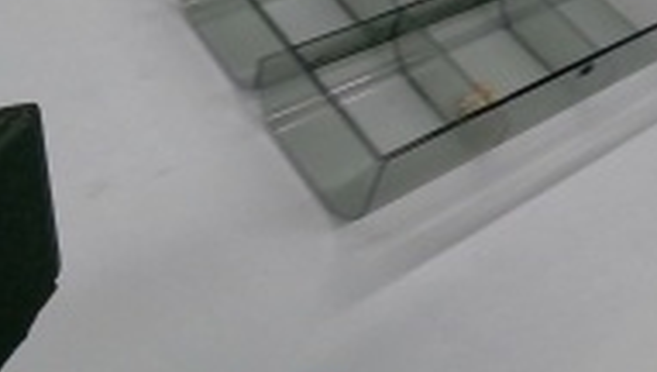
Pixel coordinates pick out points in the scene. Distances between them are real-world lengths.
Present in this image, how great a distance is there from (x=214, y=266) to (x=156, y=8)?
11.3 cm

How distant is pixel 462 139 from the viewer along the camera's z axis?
23.1 centimetres

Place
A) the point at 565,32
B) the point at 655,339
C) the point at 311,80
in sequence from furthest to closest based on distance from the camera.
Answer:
the point at 565,32 > the point at 655,339 > the point at 311,80

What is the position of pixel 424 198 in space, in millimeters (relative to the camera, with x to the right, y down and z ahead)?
(33, 4, 255)

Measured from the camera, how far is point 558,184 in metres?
0.269

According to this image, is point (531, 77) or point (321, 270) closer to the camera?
point (321, 270)

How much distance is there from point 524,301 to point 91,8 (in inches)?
7.42

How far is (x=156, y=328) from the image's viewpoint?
0.711ft

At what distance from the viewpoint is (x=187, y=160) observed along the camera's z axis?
250 mm

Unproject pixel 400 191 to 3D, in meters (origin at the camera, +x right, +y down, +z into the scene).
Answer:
(0.024, 0.001, 0.241)

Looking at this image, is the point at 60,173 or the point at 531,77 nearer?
the point at 60,173

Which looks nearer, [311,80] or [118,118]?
[311,80]

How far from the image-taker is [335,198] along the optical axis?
238 mm

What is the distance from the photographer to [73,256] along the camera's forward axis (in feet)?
0.739

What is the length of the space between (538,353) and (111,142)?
0.498 ft

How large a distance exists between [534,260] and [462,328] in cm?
3.8

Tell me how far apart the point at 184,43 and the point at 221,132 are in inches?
1.72

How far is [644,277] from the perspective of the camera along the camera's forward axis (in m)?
0.252

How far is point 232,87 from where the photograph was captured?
271 mm

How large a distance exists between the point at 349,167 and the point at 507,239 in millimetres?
66

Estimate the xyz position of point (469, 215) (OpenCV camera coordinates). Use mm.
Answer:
(48, 10, 254)

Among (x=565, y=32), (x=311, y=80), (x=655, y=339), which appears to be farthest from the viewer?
(x=565, y=32)

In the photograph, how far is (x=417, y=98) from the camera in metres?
0.279
